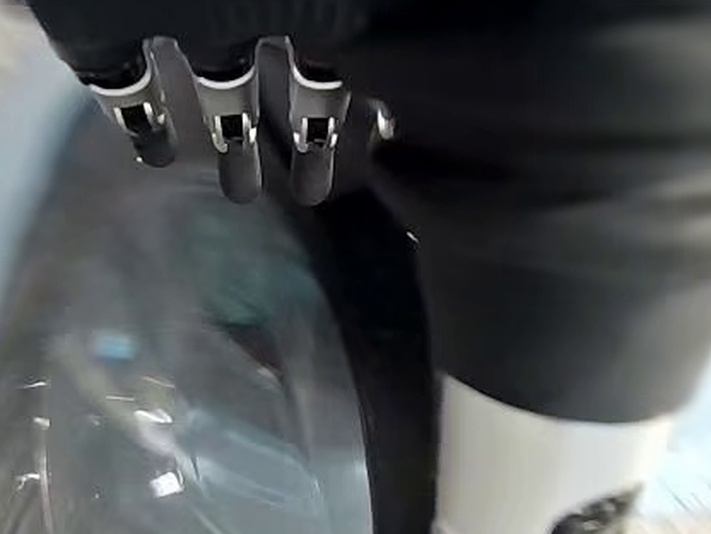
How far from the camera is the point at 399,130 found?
0.238 feet

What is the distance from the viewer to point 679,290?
71mm

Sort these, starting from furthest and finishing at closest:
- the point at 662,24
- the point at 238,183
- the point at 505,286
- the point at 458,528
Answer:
the point at 238,183
the point at 458,528
the point at 505,286
the point at 662,24

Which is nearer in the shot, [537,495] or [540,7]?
[540,7]

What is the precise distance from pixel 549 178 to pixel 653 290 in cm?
2.0

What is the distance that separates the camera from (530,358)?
0.081 m

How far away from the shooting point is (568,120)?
0.062 m

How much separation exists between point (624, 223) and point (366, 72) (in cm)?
3.6

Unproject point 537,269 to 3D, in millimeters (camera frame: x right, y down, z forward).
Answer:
(24, 0, 74)

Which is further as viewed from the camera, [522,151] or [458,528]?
[458,528]

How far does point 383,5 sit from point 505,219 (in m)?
0.030

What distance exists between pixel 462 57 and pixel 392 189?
0.74 inches

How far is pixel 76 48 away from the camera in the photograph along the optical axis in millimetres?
89

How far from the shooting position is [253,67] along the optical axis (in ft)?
0.457

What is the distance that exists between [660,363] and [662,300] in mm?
11

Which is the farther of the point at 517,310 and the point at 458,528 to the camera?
the point at 458,528

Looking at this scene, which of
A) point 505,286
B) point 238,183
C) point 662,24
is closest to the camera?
point 662,24

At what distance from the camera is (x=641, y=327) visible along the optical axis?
75mm

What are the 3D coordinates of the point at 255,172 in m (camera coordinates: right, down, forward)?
(-0.032, -0.030, 0.168)

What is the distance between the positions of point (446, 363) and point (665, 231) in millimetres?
35

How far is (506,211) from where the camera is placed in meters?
0.071

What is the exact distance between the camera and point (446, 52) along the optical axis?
6.4 centimetres

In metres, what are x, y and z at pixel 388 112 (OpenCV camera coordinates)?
(0.004, -0.021, 0.074)
